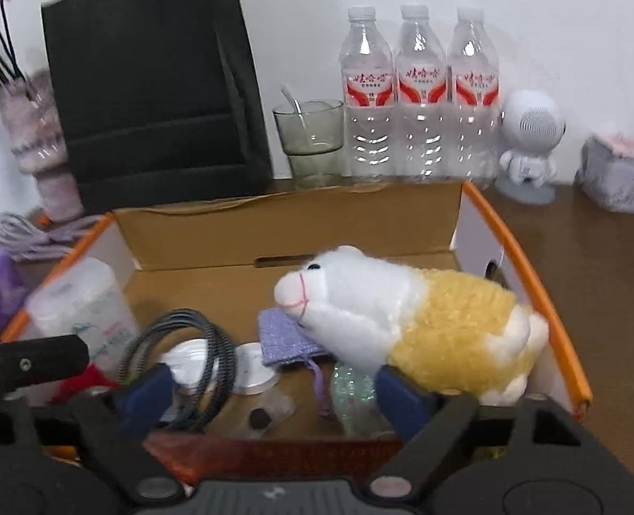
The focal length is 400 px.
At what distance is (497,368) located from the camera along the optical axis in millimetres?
135

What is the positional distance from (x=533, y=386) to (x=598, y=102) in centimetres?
46.0

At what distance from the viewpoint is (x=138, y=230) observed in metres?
0.354

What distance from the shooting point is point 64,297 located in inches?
8.51

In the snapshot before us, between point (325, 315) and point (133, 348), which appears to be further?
point (133, 348)

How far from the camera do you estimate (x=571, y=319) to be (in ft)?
0.891

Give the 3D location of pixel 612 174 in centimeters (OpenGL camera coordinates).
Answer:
(37.6, 10.8, -39.2)

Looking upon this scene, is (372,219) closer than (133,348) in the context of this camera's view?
No

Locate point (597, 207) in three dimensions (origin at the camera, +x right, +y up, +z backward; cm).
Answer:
(36.8, 6.9, -42.2)

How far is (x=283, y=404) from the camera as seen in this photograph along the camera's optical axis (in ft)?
0.755

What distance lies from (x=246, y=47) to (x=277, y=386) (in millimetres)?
398

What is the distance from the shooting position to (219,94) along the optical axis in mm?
393

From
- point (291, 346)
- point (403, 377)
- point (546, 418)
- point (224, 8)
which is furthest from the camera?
point (224, 8)

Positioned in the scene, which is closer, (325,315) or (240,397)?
(325,315)

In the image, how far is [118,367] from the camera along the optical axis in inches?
9.63

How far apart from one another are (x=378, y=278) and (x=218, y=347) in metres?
0.102

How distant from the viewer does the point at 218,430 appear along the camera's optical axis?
0.712 feet

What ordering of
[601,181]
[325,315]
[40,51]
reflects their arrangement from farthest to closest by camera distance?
[40,51], [601,181], [325,315]

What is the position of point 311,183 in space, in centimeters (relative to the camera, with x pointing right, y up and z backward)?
(-0.6, 9.4, -49.7)

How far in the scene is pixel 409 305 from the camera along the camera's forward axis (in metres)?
0.155

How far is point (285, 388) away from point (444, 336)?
0.131 m

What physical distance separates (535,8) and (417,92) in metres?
0.211

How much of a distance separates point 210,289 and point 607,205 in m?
0.489
